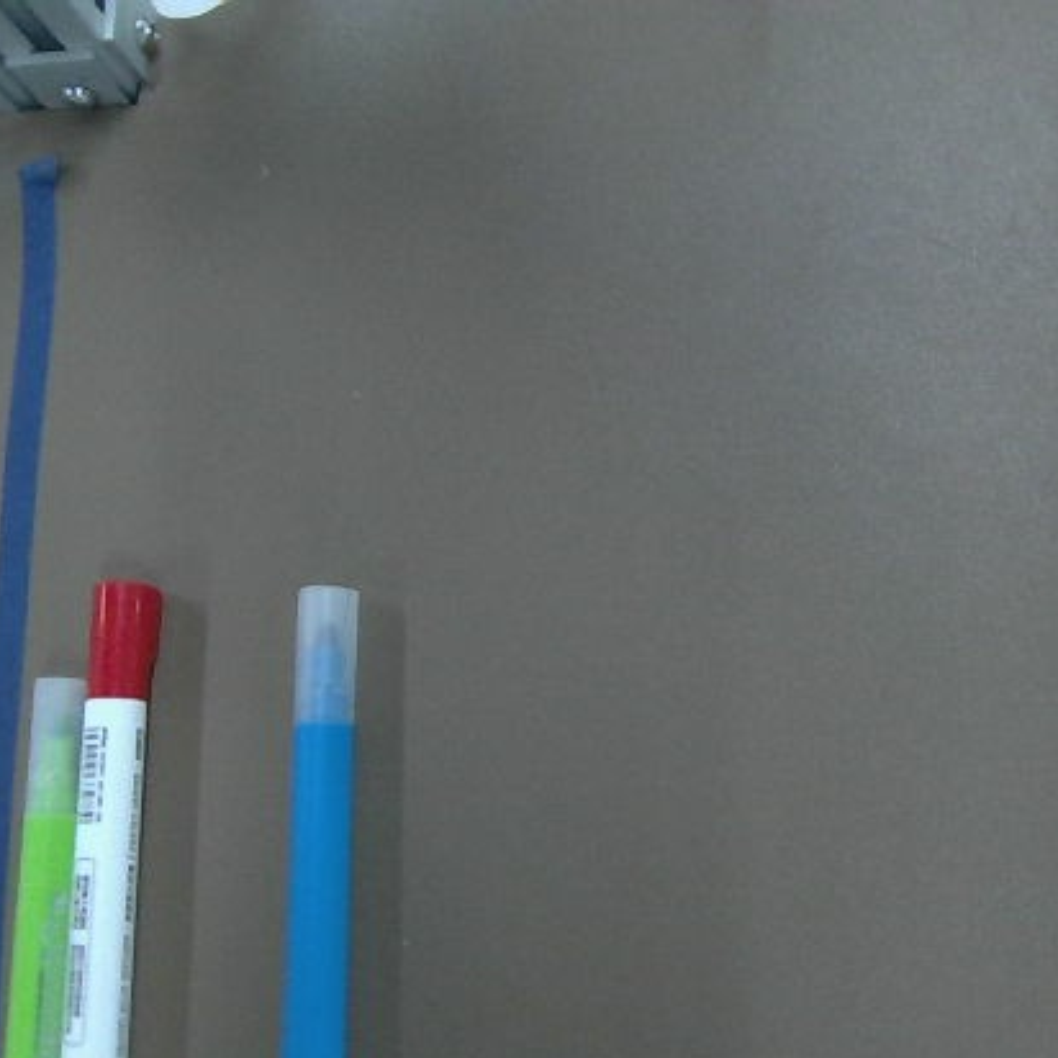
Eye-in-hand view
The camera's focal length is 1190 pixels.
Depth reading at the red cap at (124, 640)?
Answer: 12.2 inches
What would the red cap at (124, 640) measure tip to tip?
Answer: 1.2 inches
